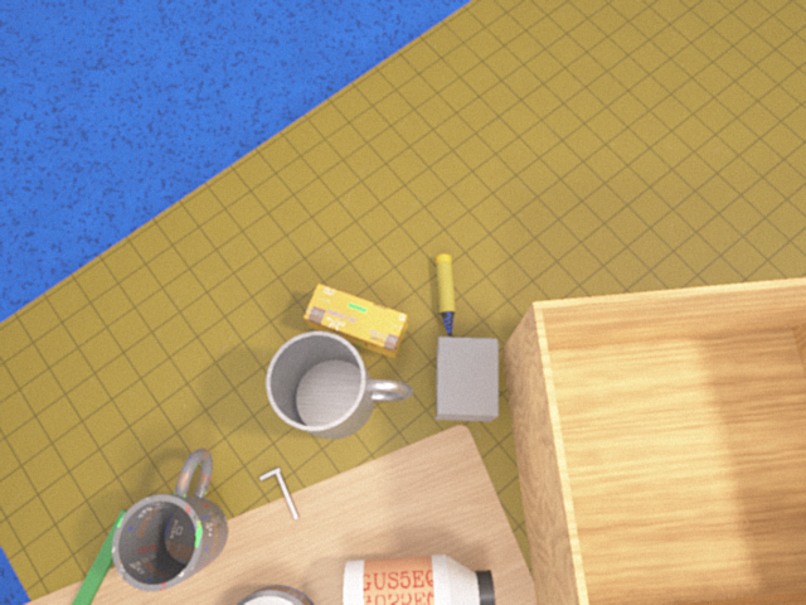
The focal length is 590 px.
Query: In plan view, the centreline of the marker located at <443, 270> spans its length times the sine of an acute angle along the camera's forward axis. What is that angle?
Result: Approx. 87 deg
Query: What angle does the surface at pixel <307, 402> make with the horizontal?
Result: Approx. 0 deg
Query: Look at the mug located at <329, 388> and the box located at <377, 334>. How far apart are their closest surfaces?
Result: Approx. 1.7 centimeters
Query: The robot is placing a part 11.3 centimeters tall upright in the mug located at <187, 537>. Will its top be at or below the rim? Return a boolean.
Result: False
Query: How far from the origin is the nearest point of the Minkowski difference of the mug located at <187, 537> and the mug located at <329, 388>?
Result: Approx. 7.5 centimeters
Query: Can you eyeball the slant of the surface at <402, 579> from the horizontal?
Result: Approx. 34 deg
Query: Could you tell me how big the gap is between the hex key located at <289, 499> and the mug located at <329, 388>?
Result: Approx. 4.1 centimeters
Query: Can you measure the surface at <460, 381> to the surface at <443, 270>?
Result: Approx. 12.3 centimeters
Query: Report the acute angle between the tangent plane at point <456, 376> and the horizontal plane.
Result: Approx. 0 deg
